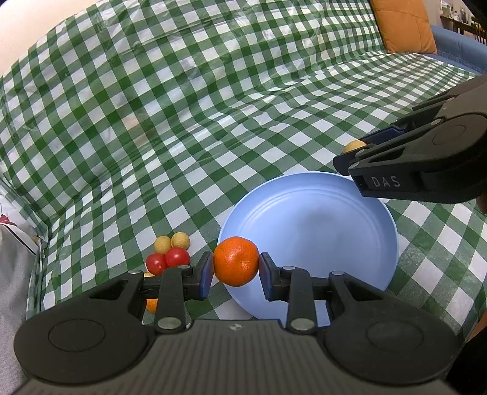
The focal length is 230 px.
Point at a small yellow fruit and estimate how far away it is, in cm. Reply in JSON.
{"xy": [180, 239], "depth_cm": 29.5}
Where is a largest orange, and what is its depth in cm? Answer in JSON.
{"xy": [236, 257], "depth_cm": 15.1}
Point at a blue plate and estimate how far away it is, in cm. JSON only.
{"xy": [313, 221], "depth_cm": 26.9}
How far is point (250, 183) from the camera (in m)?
0.347
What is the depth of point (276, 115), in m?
0.465
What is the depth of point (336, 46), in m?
0.593
